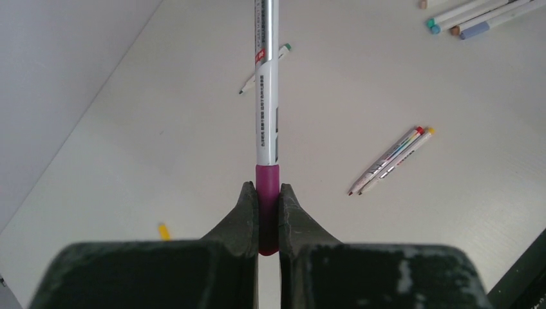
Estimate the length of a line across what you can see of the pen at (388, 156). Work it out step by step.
Physical size ≈ 13.4 cm
Edges: (349, 193), (421, 127)
Apparent size = √((421 - 349)² + (193 - 127)²) = 98 px
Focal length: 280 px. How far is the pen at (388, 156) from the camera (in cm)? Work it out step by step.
Depth = focal length · physical size / apparent size = 280 · 13.4 / 98 = 38.3 cm
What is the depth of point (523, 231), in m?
0.338
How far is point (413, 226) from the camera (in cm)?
37.1
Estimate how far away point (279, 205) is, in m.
0.108
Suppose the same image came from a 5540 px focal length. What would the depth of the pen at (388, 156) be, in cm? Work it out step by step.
Depth = focal length · physical size / apparent size = 5540 · 13.4 / 98 = 757.5 cm
